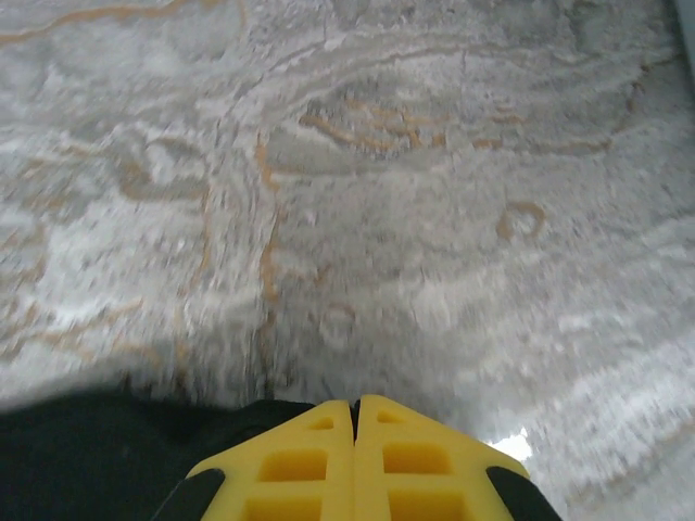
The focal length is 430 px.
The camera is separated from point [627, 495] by 5.4 in.
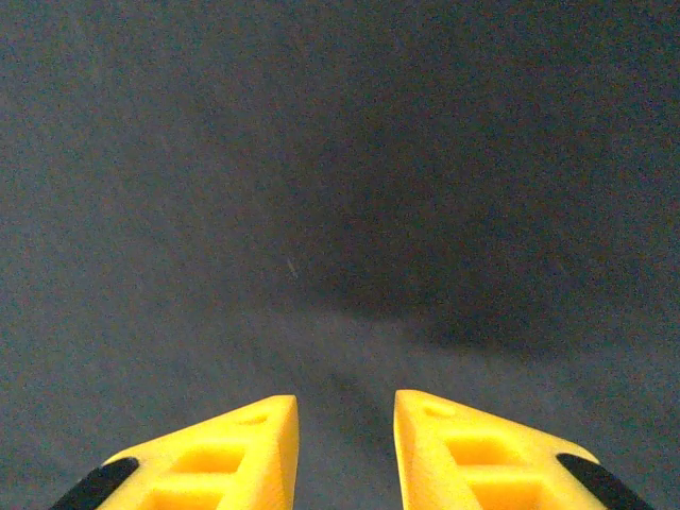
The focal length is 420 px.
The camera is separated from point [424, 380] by 4.6 in.
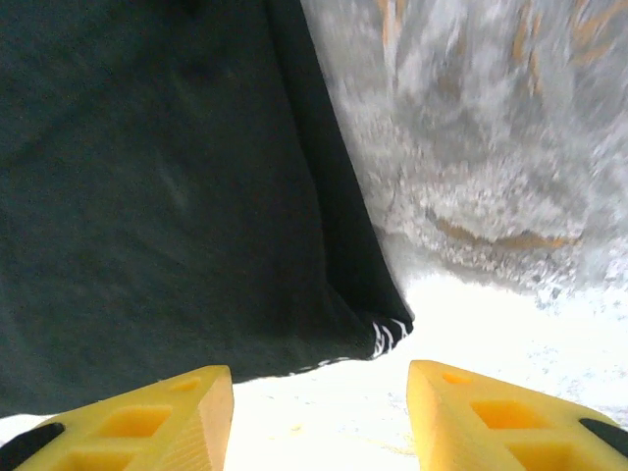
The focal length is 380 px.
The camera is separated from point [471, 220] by 4.2 in.
